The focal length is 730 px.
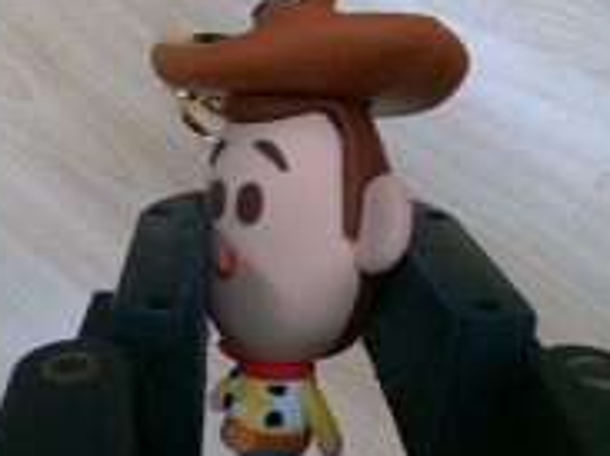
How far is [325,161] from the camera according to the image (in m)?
0.094

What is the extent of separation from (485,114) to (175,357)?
0.221m

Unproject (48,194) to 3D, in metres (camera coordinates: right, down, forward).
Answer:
(-0.093, -0.012, 0.255)

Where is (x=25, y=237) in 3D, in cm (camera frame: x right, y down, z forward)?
(-10.2, 0.4, 25.5)

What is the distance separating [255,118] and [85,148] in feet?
0.579

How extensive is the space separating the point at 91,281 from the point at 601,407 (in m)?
0.216

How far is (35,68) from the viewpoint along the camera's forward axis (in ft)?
0.831

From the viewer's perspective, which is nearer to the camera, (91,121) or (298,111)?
(298,111)

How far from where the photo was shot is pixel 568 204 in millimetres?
280

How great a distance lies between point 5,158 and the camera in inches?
9.96

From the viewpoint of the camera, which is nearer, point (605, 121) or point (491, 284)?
point (491, 284)

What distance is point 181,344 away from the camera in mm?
76

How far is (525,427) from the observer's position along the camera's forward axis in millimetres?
76

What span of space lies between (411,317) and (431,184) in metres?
0.188

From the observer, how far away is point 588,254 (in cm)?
28.1

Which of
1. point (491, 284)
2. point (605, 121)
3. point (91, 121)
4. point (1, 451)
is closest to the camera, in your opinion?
point (1, 451)

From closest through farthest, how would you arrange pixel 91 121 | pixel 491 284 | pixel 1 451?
pixel 1 451 < pixel 491 284 < pixel 91 121

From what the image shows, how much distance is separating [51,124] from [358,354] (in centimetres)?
14.1

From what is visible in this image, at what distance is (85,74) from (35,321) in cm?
9.2

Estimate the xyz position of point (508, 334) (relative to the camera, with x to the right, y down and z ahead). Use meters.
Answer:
(0.021, 0.011, 0.078)

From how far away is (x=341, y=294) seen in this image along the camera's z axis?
0.308 ft

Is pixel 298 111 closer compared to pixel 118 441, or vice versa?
pixel 118 441

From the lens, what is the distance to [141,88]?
0.258 metres
